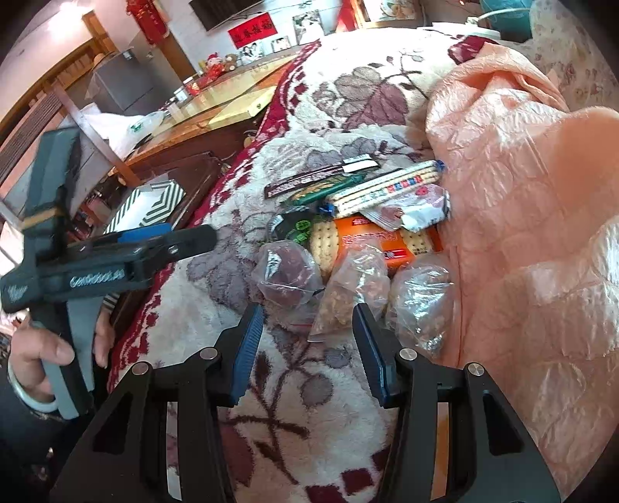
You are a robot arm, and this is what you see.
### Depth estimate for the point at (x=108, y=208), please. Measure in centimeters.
189.9 cm.

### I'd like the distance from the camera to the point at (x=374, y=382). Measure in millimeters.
73 mm.

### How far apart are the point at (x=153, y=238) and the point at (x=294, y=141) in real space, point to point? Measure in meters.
0.294 m.

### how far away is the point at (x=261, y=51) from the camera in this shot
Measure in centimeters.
148.9 cm.

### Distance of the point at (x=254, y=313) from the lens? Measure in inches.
4.1 in.

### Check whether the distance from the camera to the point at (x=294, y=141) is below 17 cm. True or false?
False.

